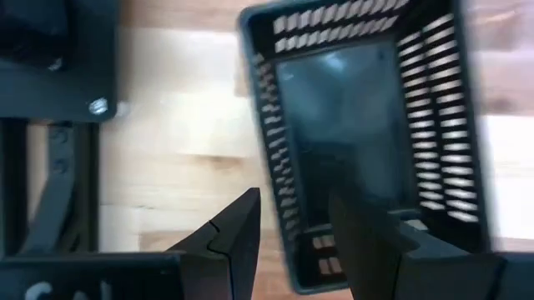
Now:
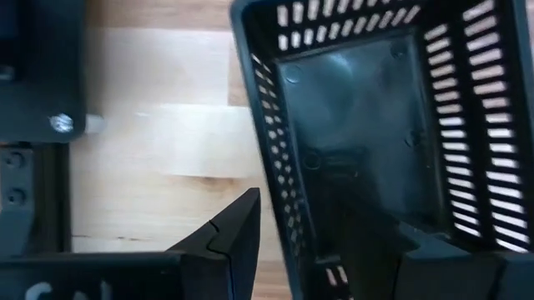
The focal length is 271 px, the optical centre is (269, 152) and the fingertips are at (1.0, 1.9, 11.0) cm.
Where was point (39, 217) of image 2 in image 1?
[76, 185]
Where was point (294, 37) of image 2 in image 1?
[290, 39]
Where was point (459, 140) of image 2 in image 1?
[425, 130]
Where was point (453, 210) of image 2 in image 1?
[419, 190]
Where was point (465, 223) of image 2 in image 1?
[429, 200]
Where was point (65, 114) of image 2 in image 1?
[101, 100]
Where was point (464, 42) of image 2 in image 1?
[429, 47]
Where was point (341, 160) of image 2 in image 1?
[330, 147]
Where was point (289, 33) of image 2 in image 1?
[285, 37]
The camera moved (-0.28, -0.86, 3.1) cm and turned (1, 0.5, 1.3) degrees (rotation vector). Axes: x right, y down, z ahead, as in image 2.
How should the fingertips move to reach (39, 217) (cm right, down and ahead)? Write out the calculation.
In image 1: (76, 185)
Lens distortion: small
Corrected for the turn = (76, 185) rotated by (-1, -0.5, -1.3) degrees = (73, 194)
Disparity in x = 73 - 39 = 34 px
Pixels from centre = 73 - 269 = -196 px
Depth = (focal length * move right - pixels from centre * move ahead) / disparity = (271 * (-0.28) - (-196) * 3.1) / 34 = (-75.88 - (-607.6)) / 34 = 531.72 / 34 = 15.6 cm
Right of the camera ~ -13.4 cm
Down from the camera ~ 3.8 cm
Offset = (right, down, depth) - fingertips = (-13.4, 3.8, 15.6) - (1.0, 1.9, 11.0) = (-14.4, 1.9, 4.6) cm
Is that point where the fingertips would close? no
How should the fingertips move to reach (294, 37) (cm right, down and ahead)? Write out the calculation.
In image 1: (290, 39)
Lens distortion: small
Corrected for the turn = (290, 39) rotated by (-1, -0.5, -1.3) degrees = (285, 44)
Disparity in x = 285 - 294 = -9 px, too small to triangulate
Estimated depth ~ 13.9 cm
Right of the camera = (x - centre x) * depth / focal length = (294 - 269) * 13.9 / 271 = 1.3 cm
Down from the camera = (y - centre y) * depth / focal length = (37 - 152) * 13.9 / 271 = -5.9 cm
Offset = (right, down, depth) - fingertips = (1.3, -5.9, 13.9) - (1.0, 1.9, 11.0) = (0.3, -7.8, 2.9) cm
Is that point where the fingertips would close? no
